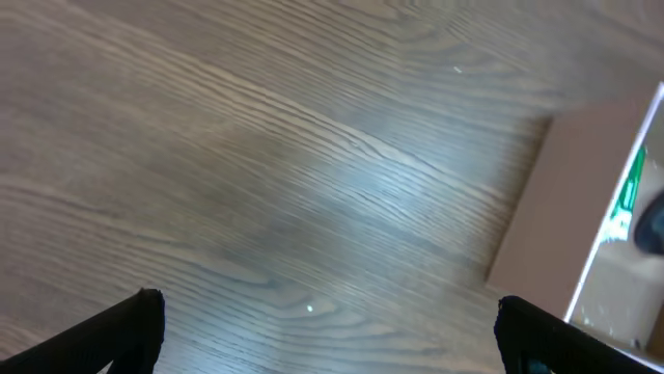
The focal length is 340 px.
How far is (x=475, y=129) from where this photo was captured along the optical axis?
1.080 feet

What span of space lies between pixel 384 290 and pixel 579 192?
0.183 meters

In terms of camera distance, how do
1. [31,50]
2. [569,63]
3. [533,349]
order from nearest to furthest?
[533,349], [31,50], [569,63]

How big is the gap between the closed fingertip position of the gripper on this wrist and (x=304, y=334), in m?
0.248

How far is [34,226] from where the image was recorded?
0.989ft

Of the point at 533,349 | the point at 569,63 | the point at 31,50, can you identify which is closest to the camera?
the point at 533,349

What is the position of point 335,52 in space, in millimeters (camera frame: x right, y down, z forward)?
(2, -129, 320)

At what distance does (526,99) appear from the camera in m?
0.333

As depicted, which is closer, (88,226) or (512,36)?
(88,226)

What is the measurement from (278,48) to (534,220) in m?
0.282

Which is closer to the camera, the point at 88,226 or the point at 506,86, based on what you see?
the point at 88,226

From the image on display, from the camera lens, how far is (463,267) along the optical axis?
0.329 m

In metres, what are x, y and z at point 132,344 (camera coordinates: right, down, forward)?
(-0.048, 0.037, 0.080)

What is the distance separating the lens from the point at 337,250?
0.320 metres

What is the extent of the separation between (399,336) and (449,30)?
0.301 m

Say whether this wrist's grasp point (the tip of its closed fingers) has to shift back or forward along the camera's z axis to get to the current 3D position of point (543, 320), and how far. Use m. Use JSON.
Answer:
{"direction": "back", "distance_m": 0.019}

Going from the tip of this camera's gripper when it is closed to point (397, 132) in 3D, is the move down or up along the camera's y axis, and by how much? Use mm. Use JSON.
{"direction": "up", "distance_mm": 87}

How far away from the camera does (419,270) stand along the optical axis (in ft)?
1.070

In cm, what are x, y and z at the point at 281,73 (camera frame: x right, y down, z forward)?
(-4.8, -10.8, 31.6)

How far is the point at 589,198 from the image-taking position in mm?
248

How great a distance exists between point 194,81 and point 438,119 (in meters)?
0.233

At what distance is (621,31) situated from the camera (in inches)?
13.36

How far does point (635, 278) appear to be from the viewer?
1.114ft

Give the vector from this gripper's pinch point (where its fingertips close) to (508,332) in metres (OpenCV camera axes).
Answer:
(0.048, 0.005, -0.006)

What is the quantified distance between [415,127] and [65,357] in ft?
1.008

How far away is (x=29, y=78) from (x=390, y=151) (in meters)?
0.335

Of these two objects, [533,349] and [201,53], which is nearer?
[533,349]
